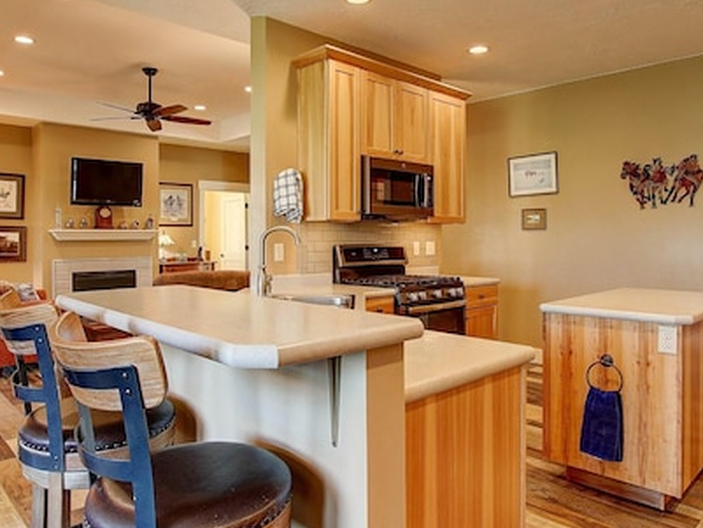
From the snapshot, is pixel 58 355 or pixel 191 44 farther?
pixel 191 44

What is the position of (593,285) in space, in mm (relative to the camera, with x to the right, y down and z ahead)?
(2077, 182, 5015)

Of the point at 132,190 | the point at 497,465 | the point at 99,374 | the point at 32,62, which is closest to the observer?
the point at 99,374

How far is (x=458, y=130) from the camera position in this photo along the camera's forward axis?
4739 mm

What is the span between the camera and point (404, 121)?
422 centimetres

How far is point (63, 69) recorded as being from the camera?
5.49 m

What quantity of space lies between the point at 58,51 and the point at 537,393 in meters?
4.89

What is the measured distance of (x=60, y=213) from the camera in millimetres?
6909

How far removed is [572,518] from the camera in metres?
2.51

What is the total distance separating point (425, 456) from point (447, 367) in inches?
9.1

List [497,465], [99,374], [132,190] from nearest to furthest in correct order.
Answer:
[99,374] < [497,465] < [132,190]

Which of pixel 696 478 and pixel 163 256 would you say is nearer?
pixel 696 478

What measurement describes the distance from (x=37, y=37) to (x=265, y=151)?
2424mm

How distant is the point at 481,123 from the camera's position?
5688mm

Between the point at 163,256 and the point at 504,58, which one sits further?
the point at 163,256

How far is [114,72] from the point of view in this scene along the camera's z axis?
5637 mm

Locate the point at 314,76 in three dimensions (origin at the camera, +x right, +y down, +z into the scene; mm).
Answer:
(-241, -1210, 3723)

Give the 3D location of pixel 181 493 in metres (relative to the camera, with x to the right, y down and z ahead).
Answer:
(-0.34, 0.46, 1.13)

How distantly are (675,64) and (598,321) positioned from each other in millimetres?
2957

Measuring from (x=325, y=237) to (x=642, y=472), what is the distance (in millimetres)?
2382

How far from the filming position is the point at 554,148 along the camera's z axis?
5196mm

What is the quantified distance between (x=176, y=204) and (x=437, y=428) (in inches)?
314

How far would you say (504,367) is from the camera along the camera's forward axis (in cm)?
155
